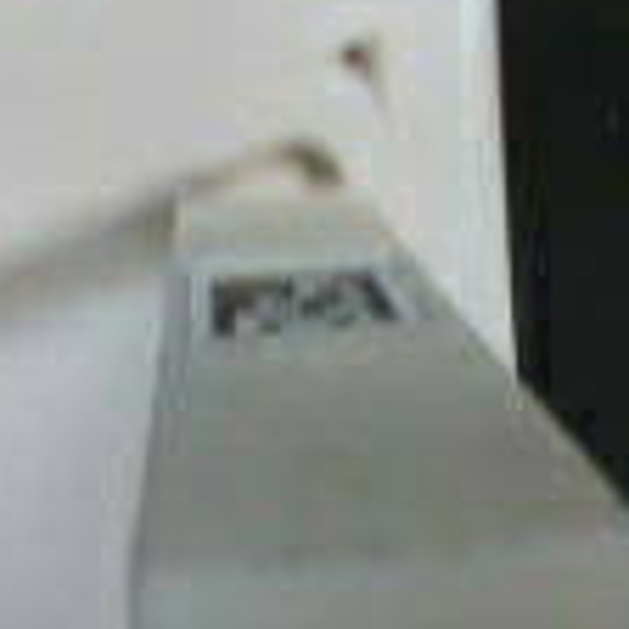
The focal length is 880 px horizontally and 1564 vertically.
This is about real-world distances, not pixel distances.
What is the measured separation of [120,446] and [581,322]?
0.338ft

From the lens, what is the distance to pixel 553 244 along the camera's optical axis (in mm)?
197

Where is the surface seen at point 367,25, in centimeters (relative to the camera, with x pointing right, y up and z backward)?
(1.0, 3.0, -16.2)

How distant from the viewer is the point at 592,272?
0.656 ft

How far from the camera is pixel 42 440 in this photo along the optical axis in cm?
17.7

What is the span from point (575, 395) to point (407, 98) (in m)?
0.066

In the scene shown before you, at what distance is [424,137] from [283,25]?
0.098 ft

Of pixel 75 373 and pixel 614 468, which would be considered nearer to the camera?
pixel 75 373

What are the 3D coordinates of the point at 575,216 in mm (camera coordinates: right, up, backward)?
(57, 12, -197)

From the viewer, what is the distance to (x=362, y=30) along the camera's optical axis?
162 millimetres

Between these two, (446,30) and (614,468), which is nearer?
(446,30)

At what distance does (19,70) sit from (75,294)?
3.0cm

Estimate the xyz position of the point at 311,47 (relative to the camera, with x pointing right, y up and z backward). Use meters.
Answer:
(-0.001, 0.027, -0.161)

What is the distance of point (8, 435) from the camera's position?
0.176 metres

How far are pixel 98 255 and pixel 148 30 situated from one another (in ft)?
0.097

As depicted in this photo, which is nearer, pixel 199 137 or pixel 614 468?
pixel 199 137

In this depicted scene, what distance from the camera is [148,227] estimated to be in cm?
16.8

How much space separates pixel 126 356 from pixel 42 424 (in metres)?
0.019

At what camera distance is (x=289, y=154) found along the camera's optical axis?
6.51 inches

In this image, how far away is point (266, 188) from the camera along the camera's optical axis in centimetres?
16.6

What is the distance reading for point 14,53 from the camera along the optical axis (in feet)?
0.499
